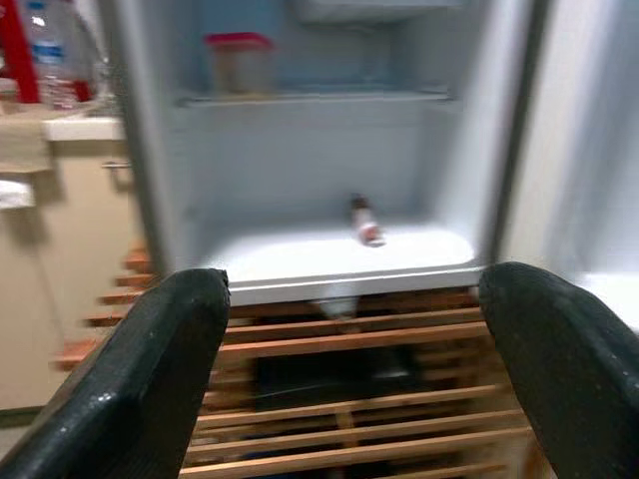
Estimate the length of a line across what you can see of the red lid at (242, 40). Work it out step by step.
True size ~ 7.1 cm
Opposite edges: (205, 40), (270, 40)
Apparent size = 270 - 205 = 65 px
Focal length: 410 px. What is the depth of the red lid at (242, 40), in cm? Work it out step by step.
Depth = focal length * true size / apparent size = 410 * 7.1 / 65 = 44.8 cm
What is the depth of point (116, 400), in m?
0.06
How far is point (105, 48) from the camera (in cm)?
35.1
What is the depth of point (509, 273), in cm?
9.2
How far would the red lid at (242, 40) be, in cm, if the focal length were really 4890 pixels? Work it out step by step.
Depth = focal length * true size / apparent size = 4890 * 7.1 / 65 = 534.1 cm
